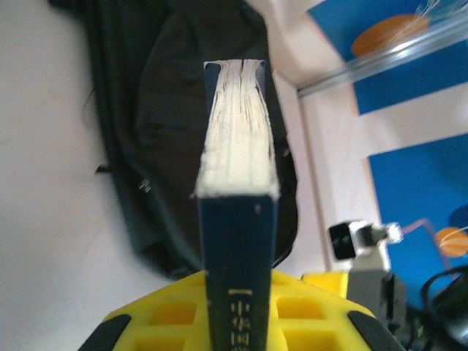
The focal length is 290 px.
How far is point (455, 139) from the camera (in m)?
0.635
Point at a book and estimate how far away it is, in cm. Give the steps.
Pixel: (238, 186)
Opposite edges: (199, 205), (276, 205)
Apparent size = 276 - 199 = 77 px
True size ≈ 1.1 cm
Distance = focal length · true size / apparent size = 290 · 1.1 / 77 = 4.1 cm
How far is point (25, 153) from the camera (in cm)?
23.9
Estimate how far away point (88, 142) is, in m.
0.285
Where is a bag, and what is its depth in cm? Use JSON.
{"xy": [151, 45], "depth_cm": 30.1}
